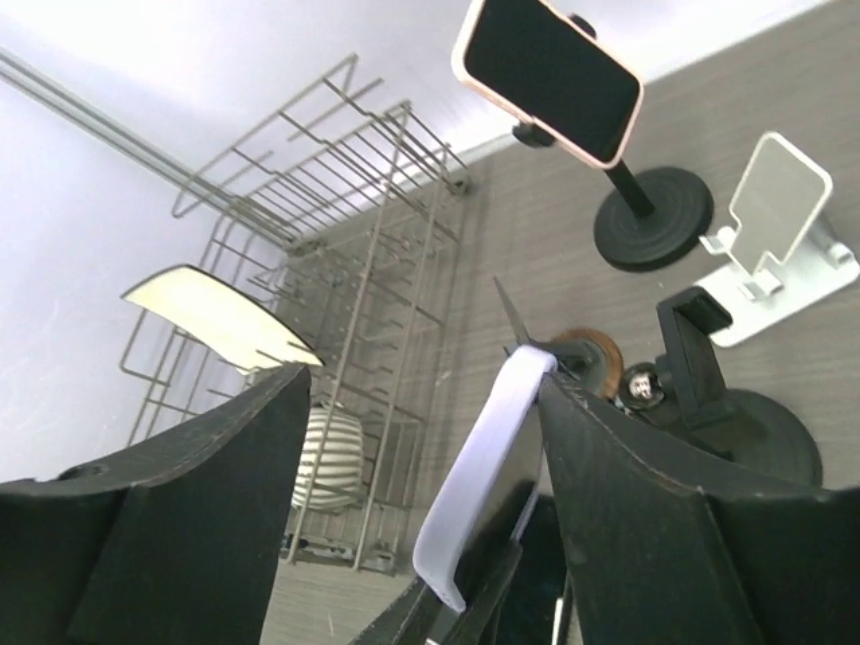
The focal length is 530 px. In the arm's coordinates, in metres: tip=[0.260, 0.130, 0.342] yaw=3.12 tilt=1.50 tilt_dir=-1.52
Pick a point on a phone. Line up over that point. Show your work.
Phone: at (520, 53)
Spot straight below the gripper: (524, 439)
Error right in the image ≈ 0.010 m
Error up in the image ≈ 0.274 m
Image right, in the arm's axes = (cos(yaw), sin(yaw)) = (cos(3.12), sin(3.12)) = (-1.000, 0.022)
Image up, in the arm's axes = (-sin(yaw), cos(yaw)) = (-0.022, -1.000)
Move = error right × image right + error up × image up = 0.010 × (-1.000, 0.022) + 0.274 × (-0.022, -1.000) = (-0.016, -0.274) m
Goal = tip + move = (0.260, 0.130) + (-0.016, -0.274) = (0.244, -0.144) m
Distance to move = √((-0.016)² + (-0.274)²) = 0.274 m
Lined up before moving (within 0.02 m)? 0.274 ≥ 0.02, so no
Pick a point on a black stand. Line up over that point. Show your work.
Black stand: at (659, 211)
Spot straight below the gripper: (524, 439)
Error right in the image ≈ 0.022 m
Error up in the image ≈ 0.292 m
Image right, in the arm's axes = (cos(yaw), sin(yaw)) = (cos(3.12), sin(3.12)) = (-1.000, 0.022)
Image up, in the arm's axes = (-sin(yaw), cos(yaw)) = (-0.022, -1.000)
Move = error right × image right + error up × image up = 0.022 × (-1.000, 0.022) + 0.292 × (-0.022, -1.000) = (-0.028, -0.292) m
Goal = tip + move = (0.260, 0.130) + (-0.028, -0.292) = (0.232, -0.162) m
Distance to move = √((-0.028)² + (-0.292)²) = 0.293 m
Lined up before moving (within 0.02 m)? 0.293 ≥ 0.02, so no
